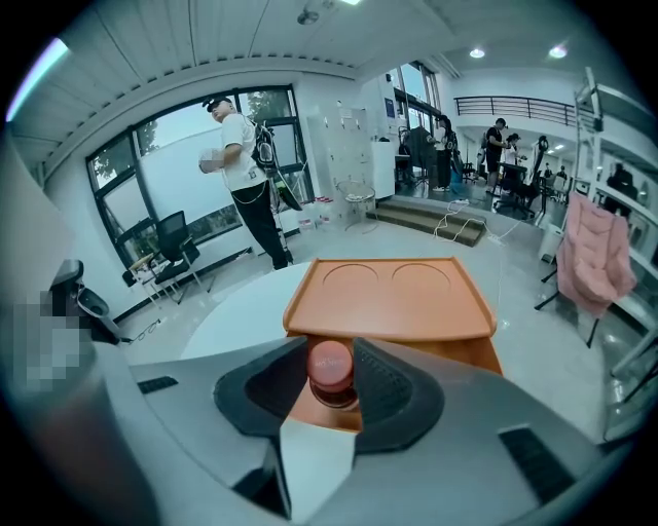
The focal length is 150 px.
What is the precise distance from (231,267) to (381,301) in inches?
95.76

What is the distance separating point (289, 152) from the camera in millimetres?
2443

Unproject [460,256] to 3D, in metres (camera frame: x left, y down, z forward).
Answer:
(-1.385, -0.040, 1.394)

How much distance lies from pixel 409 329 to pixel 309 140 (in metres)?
2.966

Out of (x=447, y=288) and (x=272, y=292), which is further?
(x=272, y=292)

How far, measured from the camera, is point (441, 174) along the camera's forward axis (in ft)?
8.958

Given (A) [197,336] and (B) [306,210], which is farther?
(B) [306,210]

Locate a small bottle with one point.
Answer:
[332, 371]

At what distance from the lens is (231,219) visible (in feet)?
7.815

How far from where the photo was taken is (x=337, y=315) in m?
0.178

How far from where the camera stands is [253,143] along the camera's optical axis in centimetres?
98.7

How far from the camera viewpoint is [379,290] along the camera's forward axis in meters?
0.205

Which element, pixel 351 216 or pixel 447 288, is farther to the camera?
pixel 351 216

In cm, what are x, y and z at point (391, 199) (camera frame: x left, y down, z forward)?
(-119.2, -119.7, 286.4)

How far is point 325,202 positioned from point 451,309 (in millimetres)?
2371

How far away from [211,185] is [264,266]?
1.657 metres

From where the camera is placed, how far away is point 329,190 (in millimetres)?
2367

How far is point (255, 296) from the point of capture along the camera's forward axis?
35.0cm
